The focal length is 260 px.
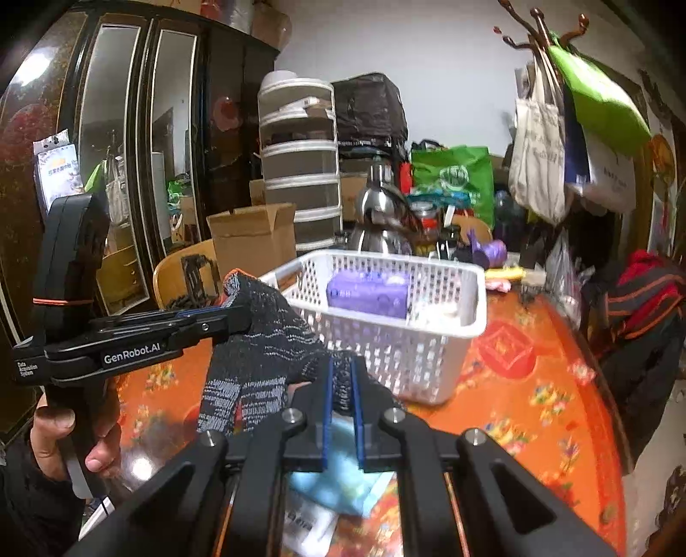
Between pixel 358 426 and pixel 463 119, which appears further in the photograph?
pixel 463 119

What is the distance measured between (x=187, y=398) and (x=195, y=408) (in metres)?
0.02

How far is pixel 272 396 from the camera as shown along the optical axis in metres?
0.12

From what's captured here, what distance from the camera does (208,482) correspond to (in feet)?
0.15

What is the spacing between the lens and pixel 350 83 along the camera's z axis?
97.4cm

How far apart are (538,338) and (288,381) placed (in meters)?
0.28

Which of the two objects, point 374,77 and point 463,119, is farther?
point 463,119

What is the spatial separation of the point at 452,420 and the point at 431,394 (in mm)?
27

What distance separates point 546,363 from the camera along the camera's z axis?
20.0cm

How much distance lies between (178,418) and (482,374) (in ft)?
0.88

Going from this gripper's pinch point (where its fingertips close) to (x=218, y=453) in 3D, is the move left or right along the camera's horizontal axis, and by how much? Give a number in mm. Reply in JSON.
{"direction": "left", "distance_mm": 35}

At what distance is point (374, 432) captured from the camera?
73mm

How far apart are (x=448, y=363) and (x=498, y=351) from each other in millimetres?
112

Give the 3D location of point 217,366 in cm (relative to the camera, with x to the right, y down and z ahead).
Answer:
(-7.2, 4.3, 14.1)

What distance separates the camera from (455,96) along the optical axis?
109.6cm

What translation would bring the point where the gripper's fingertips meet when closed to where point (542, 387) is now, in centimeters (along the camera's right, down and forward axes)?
(18.2, 4.7, 4.5)

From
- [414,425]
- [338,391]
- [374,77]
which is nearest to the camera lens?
[414,425]

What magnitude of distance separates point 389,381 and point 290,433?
0.14m

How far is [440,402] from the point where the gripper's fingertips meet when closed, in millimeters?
102

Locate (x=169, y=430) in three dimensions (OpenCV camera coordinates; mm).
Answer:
(-136, 109, 158)

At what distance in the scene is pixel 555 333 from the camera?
0.24m

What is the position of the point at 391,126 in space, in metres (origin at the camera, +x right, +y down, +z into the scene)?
(0.235, -0.762, 1.004)

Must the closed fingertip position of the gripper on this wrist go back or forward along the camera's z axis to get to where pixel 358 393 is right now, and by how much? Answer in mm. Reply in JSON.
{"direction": "back", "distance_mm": 36}

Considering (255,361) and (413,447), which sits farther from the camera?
(255,361)

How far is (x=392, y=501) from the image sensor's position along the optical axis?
0.12 metres

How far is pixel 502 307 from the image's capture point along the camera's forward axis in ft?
1.03

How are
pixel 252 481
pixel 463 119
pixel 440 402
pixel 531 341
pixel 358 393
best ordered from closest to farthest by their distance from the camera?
pixel 252 481, pixel 358 393, pixel 440 402, pixel 531 341, pixel 463 119
